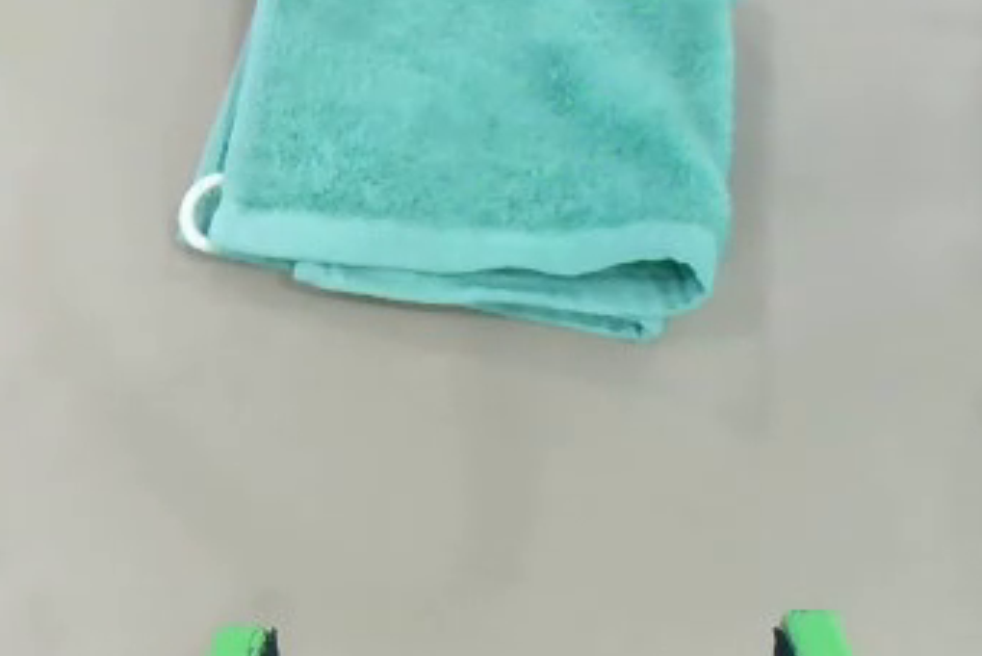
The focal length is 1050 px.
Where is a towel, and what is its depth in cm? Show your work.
Position in the image: (472, 114)
Edge pixels: (235, 71), (731, 149)
Size in the image = √((731 - 235)² + (149 - 71)²) = 502 px
True size ≈ 19.7 cm
Depth = focal length × true size / size in the image = 1050 × 19.7 / 502 = 41.2 cm
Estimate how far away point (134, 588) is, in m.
0.35
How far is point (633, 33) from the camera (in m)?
0.41
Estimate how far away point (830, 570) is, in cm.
37.2
